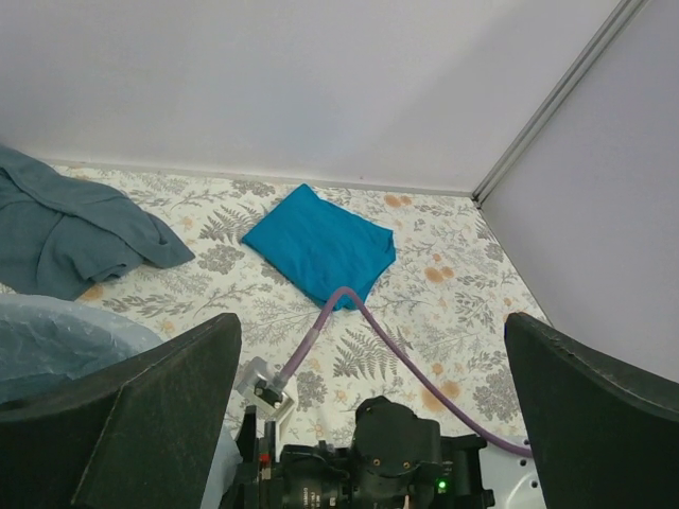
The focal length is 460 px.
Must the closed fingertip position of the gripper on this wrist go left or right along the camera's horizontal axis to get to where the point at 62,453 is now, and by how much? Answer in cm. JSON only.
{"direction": "left", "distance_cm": 5.2}

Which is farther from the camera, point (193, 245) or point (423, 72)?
point (423, 72)

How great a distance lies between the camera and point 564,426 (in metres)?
0.099

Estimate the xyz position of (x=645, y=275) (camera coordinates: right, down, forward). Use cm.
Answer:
(58.6, 4.0, 81.7)

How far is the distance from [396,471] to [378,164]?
2.417 feet

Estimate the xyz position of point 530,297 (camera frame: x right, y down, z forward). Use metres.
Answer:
(0.414, 0.093, 0.949)

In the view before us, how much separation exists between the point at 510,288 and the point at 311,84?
0.572 metres

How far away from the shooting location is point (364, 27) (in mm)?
718

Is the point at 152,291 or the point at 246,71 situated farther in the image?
the point at 246,71

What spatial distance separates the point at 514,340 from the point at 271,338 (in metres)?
0.551

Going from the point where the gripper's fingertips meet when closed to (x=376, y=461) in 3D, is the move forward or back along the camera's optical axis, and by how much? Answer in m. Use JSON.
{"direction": "forward", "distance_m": 0.173}

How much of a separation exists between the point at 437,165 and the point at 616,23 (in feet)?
1.464

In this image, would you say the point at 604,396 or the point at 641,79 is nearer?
the point at 604,396

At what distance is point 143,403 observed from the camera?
91 millimetres

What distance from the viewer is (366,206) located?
3.089 ft

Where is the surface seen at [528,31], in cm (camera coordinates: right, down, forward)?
(35.2, -41.5, 81.7)

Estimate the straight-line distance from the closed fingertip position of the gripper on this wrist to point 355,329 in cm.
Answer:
58.5

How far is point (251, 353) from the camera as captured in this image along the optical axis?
2.082 feet

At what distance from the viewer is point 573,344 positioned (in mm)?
105

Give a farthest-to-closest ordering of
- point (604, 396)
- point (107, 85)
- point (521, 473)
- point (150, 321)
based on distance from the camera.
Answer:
1. point (107, 85)
2. point (150, 321)
3. point (521, 473)
4. point (604, 396)

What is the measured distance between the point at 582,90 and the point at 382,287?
608 mm

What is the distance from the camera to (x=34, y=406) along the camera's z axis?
0.076m

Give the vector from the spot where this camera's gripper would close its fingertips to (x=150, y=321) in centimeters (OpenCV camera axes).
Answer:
(-25.5, 6.7, 46.2)

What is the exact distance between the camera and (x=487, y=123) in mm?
979

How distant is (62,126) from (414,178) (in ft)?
2.199

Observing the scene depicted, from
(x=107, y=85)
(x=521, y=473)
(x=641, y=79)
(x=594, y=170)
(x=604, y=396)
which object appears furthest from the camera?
(x=594, y=170)

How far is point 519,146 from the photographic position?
3.441 feet
